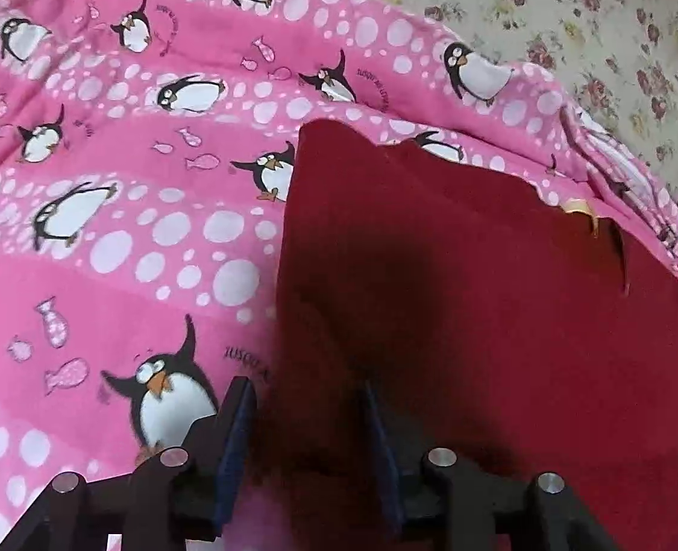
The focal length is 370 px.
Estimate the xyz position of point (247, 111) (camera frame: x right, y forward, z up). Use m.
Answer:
(-0.065, 0.249, 0.122)

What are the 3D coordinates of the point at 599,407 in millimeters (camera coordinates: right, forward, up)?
(125, 135, -60)

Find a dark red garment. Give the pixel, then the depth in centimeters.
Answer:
(490, 310), 15.2 centimeters

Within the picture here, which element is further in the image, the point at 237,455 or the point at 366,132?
the point at 366,132

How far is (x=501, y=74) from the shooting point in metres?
0.22

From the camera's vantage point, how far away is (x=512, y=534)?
0.06 metres

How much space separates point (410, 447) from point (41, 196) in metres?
0.23

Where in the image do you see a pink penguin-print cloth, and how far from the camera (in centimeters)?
(68, 188), 17.1 centimeters

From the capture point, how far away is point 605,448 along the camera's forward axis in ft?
0.41

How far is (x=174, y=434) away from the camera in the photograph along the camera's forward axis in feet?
0.37

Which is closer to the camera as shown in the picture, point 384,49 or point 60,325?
point 60,325

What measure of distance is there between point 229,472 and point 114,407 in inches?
2.67

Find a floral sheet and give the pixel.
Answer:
[611, 9]

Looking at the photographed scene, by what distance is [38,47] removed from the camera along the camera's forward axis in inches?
7.44

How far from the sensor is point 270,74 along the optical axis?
269 mm

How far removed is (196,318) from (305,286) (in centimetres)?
4.7

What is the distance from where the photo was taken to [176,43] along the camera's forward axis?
9.86 inches

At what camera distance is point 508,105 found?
0.803 feet

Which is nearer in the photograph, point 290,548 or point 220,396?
point 290,548

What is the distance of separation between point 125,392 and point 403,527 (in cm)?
10.9
